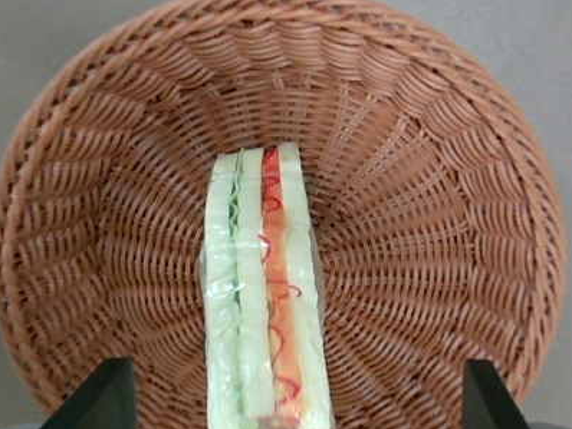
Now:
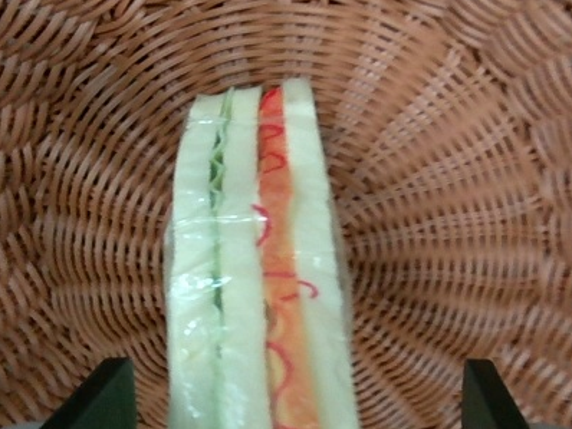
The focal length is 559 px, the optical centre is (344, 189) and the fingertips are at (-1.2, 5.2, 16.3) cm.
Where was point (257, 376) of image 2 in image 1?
[263, 345]
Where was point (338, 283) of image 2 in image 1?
[315, 287]
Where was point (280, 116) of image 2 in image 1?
[277, 171]
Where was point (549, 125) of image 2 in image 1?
[469, 172]
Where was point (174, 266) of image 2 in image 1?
[207, 276]
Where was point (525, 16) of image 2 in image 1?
[444, 102]
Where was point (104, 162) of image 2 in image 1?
[150, 200]
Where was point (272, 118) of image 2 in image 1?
[271, 172]
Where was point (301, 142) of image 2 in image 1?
[291, 190]
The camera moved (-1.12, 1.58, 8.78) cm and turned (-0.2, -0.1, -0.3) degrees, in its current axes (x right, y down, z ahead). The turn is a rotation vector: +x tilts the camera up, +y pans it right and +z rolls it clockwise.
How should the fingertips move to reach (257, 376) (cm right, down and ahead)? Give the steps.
Match in image 1: (263, 345)
Lens distortion: small
With the camera's turn undone = (263, 345) rotated by (0.2, 0.1, 0.3) degrees = (263, 342)
Shift in y = 342 - 376 = -34 px
Pixels from centre = 342 - 189 = 153 px
Depth = (focal length * move down - pixels from centre * move ahead) / shift = (559 * 1.58 - 153 * 8.78) / (-34) = (883.22 - 1343.34) / (-34) = -460.12 / (-34) = 13.5 cm
Right of the camera = (x - centre x) * depth / focal length = (257 - 344) * 13.5 / 559 = -2.1 cm
Down from the camera = (y - centre y) * depth / focal length = (376 - 189) * 13.5 / 559 = 4.5 cm
Offset = (right, down, depth) - fingertips = (-2.1, 4.5, 13.5) - (-1.2, 5.2, 16.3) = (-0.9, -0.7, -2.8) cm
If I closed now, would that point be between the fingertips? maybe
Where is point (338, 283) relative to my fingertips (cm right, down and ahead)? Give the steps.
Match in image 1: (315, 287)
Lens distortion: small
With the camera's turn undone = (315, 287) rotated by (0.2, 0.1, 0.3) degrees = (315, 285)
Shift in x = 315 - 338 = -23 px
Pixels from centre = 315 - 344 = -29 px
Depth = (focal length * move right - pixels from centre * move ahead) / shift = (559 * (-1.12) - (-29) * 8.78) / (-23) = (-626.08 - (-254.62)) / (-23) = -371.46 / (-23) = 16.2 cm
Right of the camera = (x - centre x) * depth / focal length = (338 - 344) * 16.2 / 559 = -0.2 cm
Down from the camera = (y - centre y) * depth / focal length = (283 - 189) * 16.2 / 559 = 2.7 cm
Offset = (right, down, depth) - fingertips = (-0.2, 2.7, 16.2) - (-1.2, 5.2, 16.3) = (1.0, -2.5, -0.1) cm
If I closed now, would that point be between the fingertips? no
